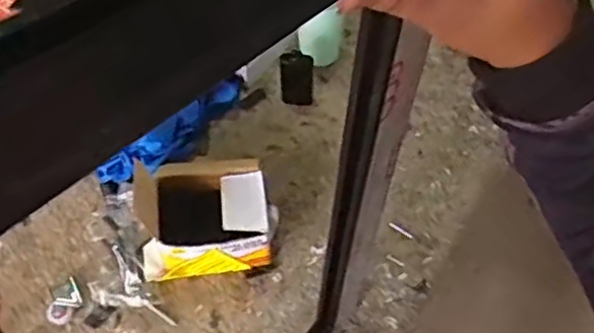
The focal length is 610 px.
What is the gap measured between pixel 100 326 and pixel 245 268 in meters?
0.18

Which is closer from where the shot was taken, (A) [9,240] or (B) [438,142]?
(A) [9,240]

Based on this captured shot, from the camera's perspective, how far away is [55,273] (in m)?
0.74

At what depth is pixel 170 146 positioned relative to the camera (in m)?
0.78

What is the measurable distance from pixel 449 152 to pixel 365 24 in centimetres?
56.1

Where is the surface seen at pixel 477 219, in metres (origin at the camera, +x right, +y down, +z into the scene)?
(0.408, 0.121, 1.387)

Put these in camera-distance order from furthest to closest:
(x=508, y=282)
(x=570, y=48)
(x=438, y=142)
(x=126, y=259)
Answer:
(x=508, y=282) > (x=438, y=142) > (x=126, y=259) > (x=570, y=48)

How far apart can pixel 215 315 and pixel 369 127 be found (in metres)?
0.41

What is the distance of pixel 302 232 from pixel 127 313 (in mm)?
226

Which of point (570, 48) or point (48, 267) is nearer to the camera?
point (570, 48)

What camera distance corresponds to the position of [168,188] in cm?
74.8

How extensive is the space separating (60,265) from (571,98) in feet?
2.00

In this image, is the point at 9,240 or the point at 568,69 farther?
the point at 9,240

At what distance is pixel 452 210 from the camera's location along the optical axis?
30.64 inches

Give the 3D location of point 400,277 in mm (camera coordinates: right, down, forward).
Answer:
(124, 134, 739)

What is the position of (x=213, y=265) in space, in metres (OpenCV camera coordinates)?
(-0.099, 0.117, 0.724)

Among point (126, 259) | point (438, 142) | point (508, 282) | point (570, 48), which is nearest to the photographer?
point (570, 48)

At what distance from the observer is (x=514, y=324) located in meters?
1.42

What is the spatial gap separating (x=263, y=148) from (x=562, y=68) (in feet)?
1.71

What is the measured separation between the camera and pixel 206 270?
726 mm

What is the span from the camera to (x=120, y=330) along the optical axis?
69.9 centimetres

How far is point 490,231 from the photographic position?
4.563 feet

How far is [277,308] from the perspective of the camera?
0.71 m
